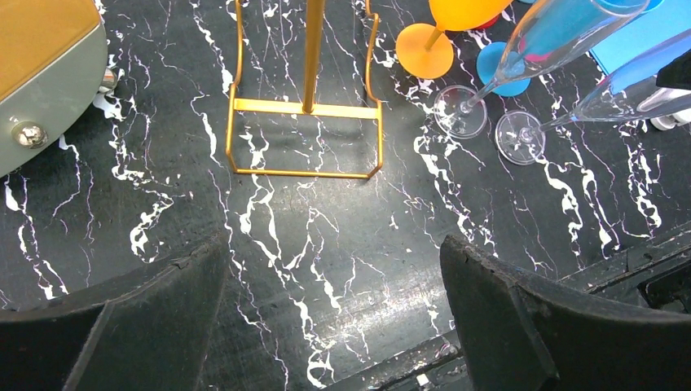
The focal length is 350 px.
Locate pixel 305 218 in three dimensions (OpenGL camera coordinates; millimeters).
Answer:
(-37, -21, -380)

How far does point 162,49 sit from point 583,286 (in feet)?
1.834

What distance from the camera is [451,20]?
33.1 cm

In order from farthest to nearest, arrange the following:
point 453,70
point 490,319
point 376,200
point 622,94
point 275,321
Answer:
point 453,70 → point 376,200 → point 275,321 → point 622,94 → point 490,319

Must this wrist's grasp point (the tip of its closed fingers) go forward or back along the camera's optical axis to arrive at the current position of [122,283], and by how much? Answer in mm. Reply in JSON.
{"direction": "back", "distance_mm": 59}

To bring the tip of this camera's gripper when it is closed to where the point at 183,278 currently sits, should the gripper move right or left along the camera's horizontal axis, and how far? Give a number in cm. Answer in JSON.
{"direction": "left", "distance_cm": 4.5}

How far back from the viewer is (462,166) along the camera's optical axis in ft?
1.368

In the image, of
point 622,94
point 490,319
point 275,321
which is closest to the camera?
point 490,319

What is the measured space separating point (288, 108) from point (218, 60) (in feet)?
0.392

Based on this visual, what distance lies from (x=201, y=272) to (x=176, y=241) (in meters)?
0.266

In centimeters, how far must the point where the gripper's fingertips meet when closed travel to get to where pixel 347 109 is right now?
23.1

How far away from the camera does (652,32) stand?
0.485m

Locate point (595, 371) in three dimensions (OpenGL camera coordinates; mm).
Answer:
(44, -30, -60)

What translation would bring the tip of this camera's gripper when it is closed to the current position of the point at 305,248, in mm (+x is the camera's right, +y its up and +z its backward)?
(-34, -34, -226)

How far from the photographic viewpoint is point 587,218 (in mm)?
430

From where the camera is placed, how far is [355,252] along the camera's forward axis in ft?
1.253

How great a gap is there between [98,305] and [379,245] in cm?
33.0

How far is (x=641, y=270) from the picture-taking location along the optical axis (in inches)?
16.93

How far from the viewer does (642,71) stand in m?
0.258

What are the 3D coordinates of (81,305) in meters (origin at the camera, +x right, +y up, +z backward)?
(-0.054, -0.022, -0.072)

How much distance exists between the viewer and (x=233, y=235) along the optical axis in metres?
0.367

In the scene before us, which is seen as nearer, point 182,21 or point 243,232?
point 243,232

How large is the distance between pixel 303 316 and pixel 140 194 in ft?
0.688

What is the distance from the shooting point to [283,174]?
38.2 cm

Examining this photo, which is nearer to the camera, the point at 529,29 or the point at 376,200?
the point at 529,29

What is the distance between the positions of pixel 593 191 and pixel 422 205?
228 mm

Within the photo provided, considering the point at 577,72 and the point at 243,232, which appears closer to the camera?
the point at 243,232
